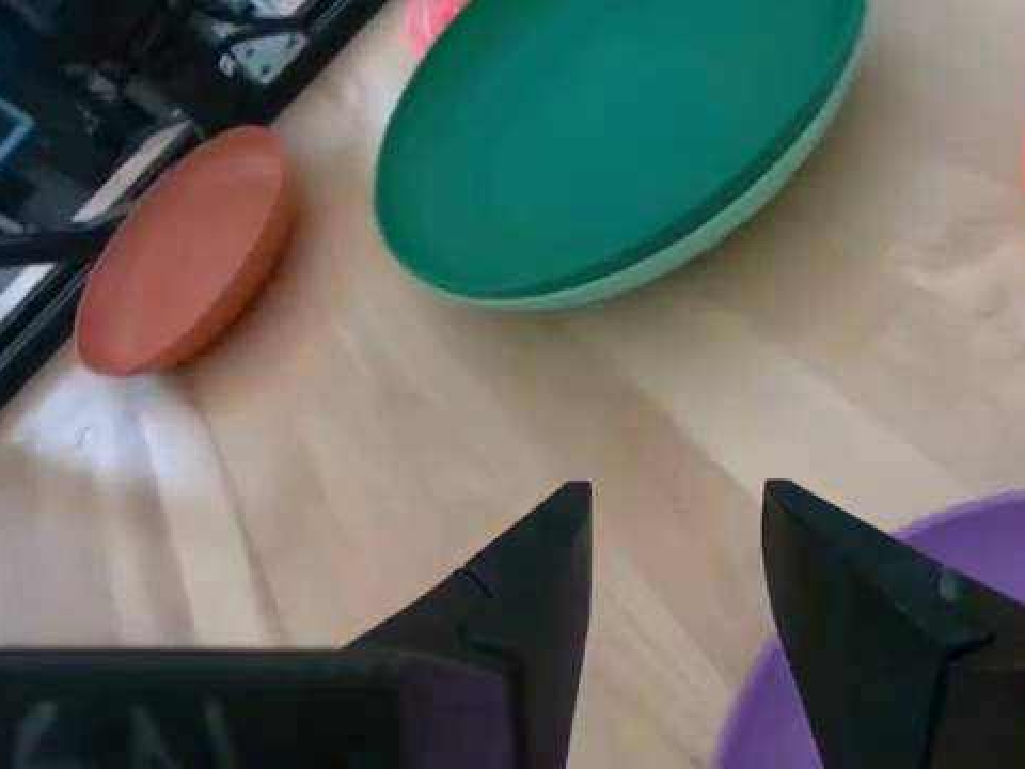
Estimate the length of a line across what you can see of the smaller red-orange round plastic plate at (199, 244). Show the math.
Actual size ~ 19.4 cm
Edge pixels: (102, 372), (279, 141)
Apparent size = sqrt((279 - 102)**2 + (372 - 141)**2) = 291 px
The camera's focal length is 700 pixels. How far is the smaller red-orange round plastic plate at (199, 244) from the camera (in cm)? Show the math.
Depth = focal length * actual size / apparent size = 700 * 19.4 / 291 = 46.7 cm
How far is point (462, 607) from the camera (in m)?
0.065
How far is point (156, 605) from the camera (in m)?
0.358
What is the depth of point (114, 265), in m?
0.508
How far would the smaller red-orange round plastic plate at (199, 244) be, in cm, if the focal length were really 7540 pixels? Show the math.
Depth = focal length * actual size / apparent size = 7540 * 19.4 / 291 = 502.7 cm
